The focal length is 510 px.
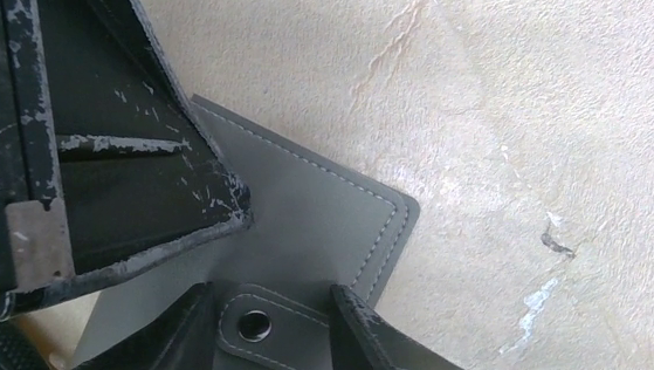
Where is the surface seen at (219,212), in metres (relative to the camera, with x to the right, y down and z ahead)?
(-0.028, 0.007, 0.130)

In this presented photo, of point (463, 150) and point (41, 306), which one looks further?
point (463, 150)

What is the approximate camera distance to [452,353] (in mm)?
171

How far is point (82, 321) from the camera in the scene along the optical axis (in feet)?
0.538

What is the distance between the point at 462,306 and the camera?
0.560ft

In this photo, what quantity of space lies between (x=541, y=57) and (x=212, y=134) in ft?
0.353

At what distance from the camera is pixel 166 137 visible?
11.4 cm

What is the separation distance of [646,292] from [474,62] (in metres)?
0.094

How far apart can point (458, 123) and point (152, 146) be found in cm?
10.3

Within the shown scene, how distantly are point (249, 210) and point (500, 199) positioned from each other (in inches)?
3.25

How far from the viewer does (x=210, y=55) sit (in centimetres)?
16.5

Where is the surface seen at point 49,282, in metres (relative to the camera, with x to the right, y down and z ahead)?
(-0.038, 0.013, 0.065)

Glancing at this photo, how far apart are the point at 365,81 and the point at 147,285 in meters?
0.095

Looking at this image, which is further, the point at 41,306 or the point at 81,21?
the point at 81,21

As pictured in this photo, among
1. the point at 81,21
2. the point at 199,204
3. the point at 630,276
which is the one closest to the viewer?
the point at 81,21

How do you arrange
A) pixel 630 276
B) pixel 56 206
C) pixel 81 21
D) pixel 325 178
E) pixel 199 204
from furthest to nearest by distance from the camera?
1. pixel 630 276
2. pixel 325 178
3. pixel 199 204
4. pixel 81 21
5. pixel 56 206

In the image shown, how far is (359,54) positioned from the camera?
0.168 meters

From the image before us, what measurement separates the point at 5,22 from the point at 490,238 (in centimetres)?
14.9

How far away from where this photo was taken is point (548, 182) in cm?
17.2

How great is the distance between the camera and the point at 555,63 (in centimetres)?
17.2

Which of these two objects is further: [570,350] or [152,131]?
[570,350]

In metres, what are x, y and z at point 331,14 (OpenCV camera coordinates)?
(0.001, -0.055, 0.168)

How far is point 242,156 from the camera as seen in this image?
14.9 centimetres
